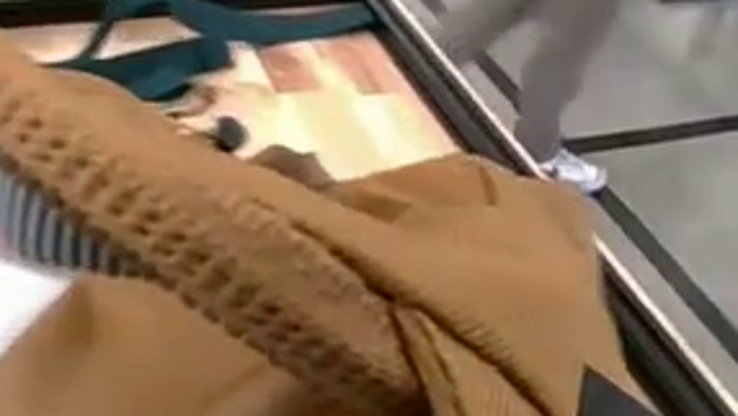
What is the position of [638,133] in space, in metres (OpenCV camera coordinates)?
(0.797, -0.220, 2.419)

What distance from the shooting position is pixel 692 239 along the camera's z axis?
210.7 centimetres

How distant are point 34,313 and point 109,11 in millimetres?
407

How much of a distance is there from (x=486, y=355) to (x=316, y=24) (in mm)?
589

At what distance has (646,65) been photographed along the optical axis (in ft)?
8.929

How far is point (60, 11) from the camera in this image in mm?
611

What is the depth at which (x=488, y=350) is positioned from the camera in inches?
3.19

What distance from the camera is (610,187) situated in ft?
7.274

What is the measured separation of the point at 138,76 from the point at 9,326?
1.086 ft

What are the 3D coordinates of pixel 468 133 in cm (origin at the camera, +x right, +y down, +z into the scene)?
(6.7, -4.9, 55.3)

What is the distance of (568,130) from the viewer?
2.386 metres

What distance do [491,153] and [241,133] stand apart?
0.521 ft

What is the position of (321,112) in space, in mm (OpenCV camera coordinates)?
(-31, -64, 569)

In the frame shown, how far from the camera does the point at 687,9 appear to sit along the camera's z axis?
10.035ft

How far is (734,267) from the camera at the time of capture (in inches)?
80.63

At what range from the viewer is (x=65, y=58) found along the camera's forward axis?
579 millimetres
